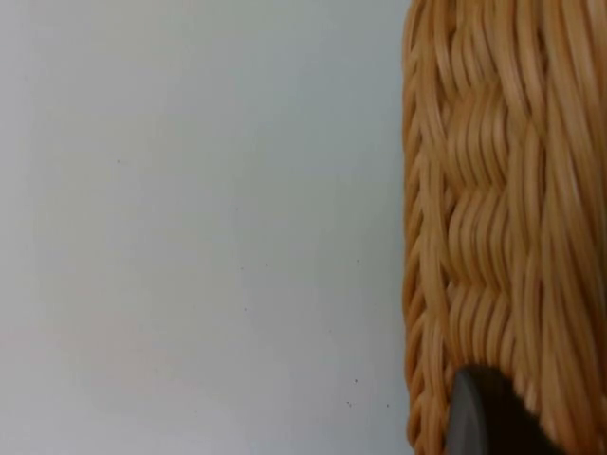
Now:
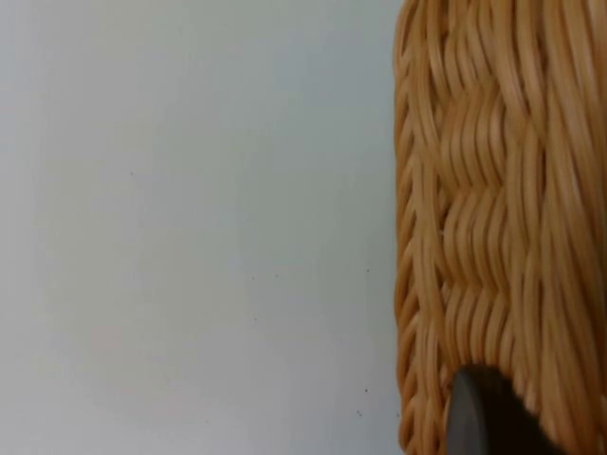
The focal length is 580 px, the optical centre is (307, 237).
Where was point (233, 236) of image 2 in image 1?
[225, 224]
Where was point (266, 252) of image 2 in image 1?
[258, 241]
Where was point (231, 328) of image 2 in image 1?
[223, 317]
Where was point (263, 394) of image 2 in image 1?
[254, 383]
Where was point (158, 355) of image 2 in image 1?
[149, 344]
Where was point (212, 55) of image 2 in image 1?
[203, 40]
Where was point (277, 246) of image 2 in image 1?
[269, 235]
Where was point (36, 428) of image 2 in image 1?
[25, 418]
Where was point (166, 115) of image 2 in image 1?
[156, 101]
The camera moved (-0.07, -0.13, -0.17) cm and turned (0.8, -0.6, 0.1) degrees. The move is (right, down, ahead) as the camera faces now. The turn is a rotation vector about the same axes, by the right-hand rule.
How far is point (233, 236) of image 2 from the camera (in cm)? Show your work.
In image 1: (225, 224)
Lens distortion: small
Corrected for the turn = (225, 224) rotated by (-0.8, 0.6, -0.1) degrees = (231, 232)
Parallax in y = 232 - 236 = -4 px, too small to triangulate
Estimated depth ≈ 20.5 cm
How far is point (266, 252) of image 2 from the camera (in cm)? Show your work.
In image 1: (258, 241)
Lens distortion: small
Corrected for the turn = (258, 241) rotated by (-0.8, 0.6, -0.1) degrees = (264, 249)
Parallax in y = 249 - 252 = -3 px, too small to triangulate
Estimated depth ≈ 20.9 cm
